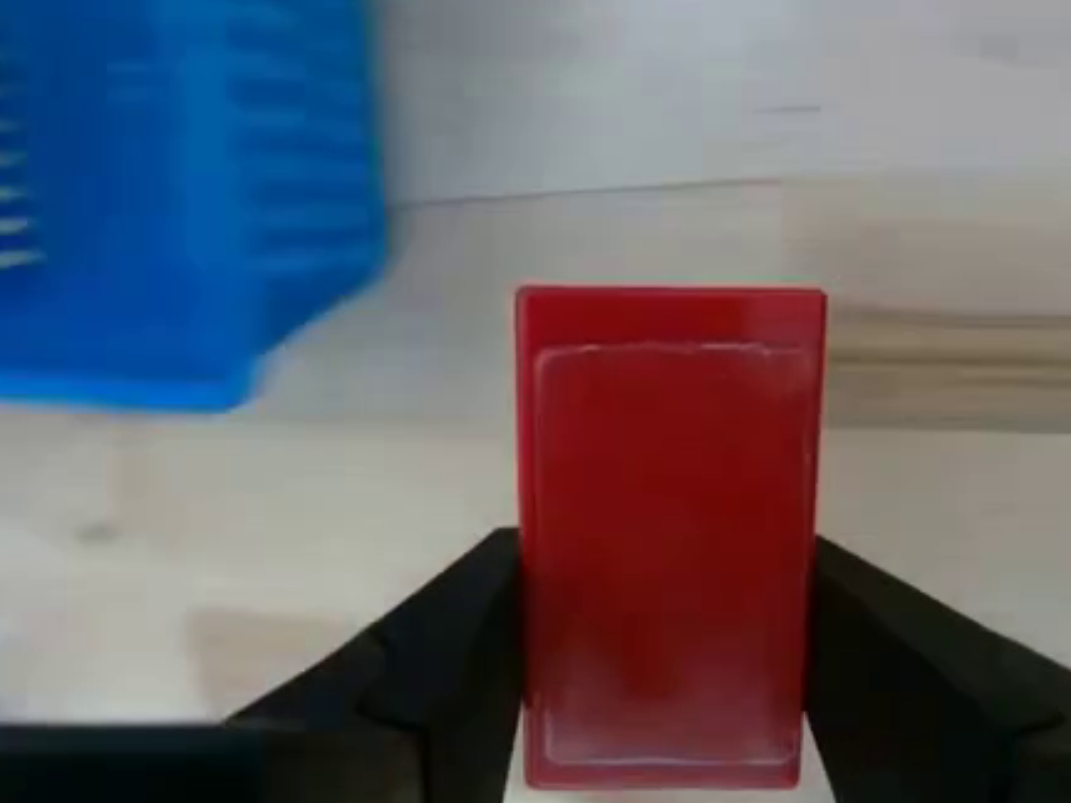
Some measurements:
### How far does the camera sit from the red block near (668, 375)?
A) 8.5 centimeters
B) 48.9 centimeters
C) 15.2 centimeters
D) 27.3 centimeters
A

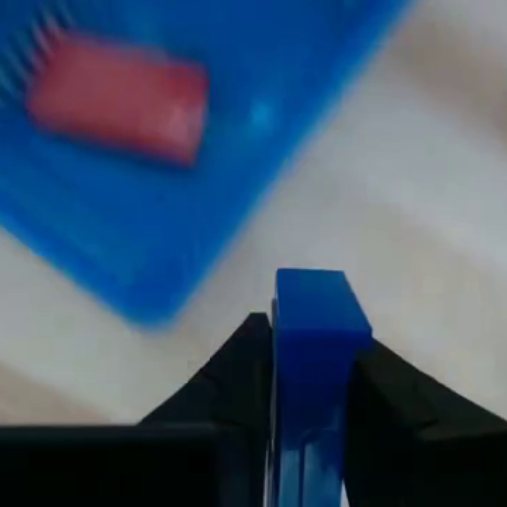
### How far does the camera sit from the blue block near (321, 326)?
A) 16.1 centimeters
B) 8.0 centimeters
B

